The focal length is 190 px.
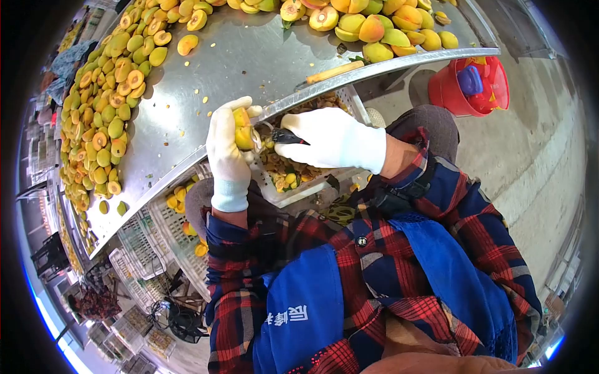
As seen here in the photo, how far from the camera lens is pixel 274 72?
0.33 m

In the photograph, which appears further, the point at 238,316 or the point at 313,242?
the point at 313,242

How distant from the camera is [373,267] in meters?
0.19

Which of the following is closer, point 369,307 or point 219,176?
point 369,307

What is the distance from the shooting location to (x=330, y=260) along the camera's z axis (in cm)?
22.9

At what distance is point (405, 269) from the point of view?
176 mm

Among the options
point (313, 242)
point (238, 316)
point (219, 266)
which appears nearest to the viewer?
point (238, 316)

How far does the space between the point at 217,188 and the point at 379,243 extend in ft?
0.77

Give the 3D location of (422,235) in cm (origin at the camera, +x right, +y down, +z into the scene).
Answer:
(13.2, 5.0, 19.0)

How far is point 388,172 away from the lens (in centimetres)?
22.9

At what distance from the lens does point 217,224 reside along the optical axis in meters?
0.26

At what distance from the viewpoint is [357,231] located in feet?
0.84

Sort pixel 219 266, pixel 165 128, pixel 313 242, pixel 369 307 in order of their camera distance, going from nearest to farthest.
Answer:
pixel 369 307 → pixel 219 266 → pixel 313 242 → pixel 165 128

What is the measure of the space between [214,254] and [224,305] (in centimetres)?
9.0

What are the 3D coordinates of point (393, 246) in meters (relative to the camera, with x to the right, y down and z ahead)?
(0.108, 0.069, 0.219)

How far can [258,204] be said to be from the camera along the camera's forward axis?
0.41 m

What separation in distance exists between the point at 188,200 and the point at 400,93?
81.2 centimetres

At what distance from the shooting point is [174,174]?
348 mm

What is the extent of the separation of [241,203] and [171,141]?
0.31 m

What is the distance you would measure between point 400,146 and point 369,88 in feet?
1.87

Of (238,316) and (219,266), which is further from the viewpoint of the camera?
(219,266)

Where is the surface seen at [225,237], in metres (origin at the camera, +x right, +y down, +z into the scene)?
(-0.123, 0.067, 0.260)

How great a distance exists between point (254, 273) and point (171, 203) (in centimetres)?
59.7
